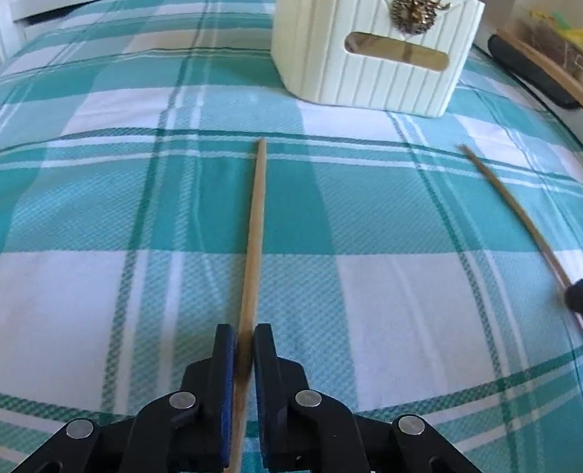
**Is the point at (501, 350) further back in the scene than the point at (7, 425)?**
Yep.

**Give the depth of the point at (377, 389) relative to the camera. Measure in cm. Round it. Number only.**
12

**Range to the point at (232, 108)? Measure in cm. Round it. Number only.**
23

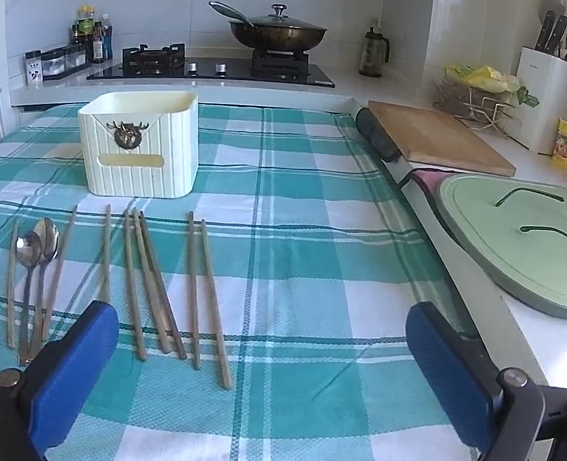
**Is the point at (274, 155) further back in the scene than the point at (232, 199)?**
Yep.

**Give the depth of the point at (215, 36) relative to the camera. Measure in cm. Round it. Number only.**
124

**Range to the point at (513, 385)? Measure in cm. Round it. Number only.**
7

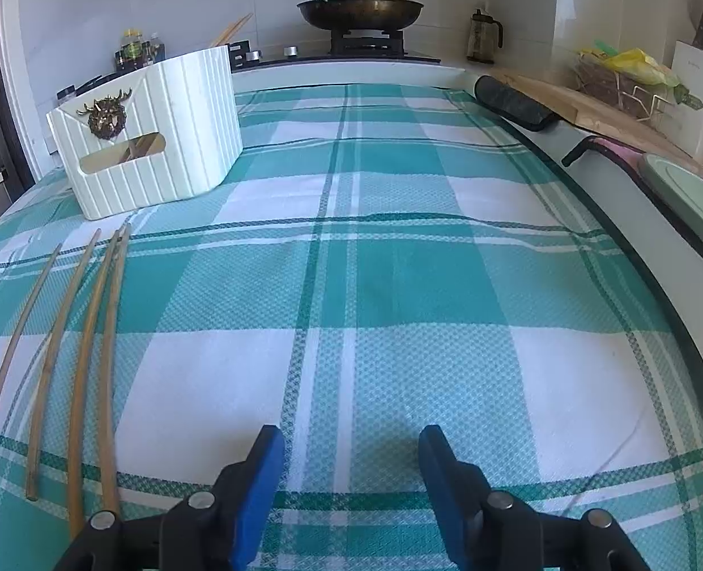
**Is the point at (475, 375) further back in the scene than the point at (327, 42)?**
Nope.

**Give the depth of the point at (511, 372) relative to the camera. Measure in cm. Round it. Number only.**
14

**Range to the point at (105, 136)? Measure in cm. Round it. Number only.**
22

